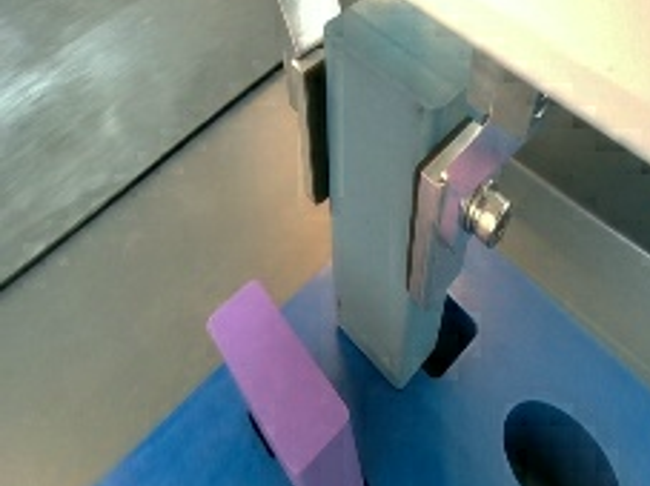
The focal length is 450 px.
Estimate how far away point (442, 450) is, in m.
0.174
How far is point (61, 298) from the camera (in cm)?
29.7
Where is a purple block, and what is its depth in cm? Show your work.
Position in the image: (290, 404)
Edges: (258, 428), (332, 386)
Size in the image = √((332 − 258)² + (428 − 386)²) = 85 px
Real size ≈ 2.4 cm
Distance = focal length × real size ÷ size in the image = 450 × 2.4 ÷ 85 = 12.7 cm
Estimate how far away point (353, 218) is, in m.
0.149
